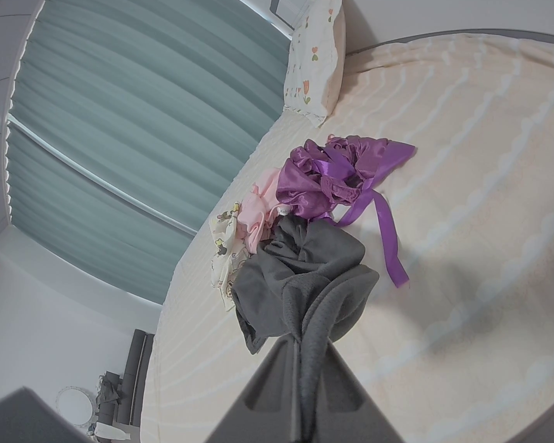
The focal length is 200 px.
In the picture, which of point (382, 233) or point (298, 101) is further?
point (298, 101)

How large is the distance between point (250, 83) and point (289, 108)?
53.3cm

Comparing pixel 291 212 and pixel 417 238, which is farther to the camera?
pixel 291 212

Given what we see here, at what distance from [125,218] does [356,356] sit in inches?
89.38

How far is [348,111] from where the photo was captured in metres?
0.467

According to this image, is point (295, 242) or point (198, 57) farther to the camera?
point (198, 57)

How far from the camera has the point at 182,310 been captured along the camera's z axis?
0.871 metres

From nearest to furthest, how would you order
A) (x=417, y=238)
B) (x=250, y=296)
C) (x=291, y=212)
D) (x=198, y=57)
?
1. (x=417, y=238)
2. (x=250, y=296)
3. (x=291, y=212)
4. (x=198, y=57)

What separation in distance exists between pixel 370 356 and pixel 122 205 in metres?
2.220

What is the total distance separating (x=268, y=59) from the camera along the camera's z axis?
1.214m

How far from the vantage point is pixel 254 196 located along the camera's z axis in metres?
0.399

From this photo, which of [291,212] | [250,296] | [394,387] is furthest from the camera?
[291,212]

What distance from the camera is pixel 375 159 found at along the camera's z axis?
0.891 ft

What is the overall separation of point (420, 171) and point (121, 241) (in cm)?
258.1

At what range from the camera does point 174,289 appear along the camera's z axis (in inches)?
51.41

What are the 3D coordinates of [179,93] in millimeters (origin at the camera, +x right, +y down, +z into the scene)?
(-717, -922, 1254)

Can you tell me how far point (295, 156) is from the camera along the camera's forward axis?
12.65 inches

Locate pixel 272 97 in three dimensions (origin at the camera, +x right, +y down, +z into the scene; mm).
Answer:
(-48, -926, 1366)

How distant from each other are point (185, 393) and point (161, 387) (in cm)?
37.7

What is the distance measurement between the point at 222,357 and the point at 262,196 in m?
0.363

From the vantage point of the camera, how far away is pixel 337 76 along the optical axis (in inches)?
19.43

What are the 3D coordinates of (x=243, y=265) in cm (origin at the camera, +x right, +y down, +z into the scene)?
(-6.5, 8.4, 38.6)

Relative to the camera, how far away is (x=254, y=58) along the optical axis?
1.198 metres
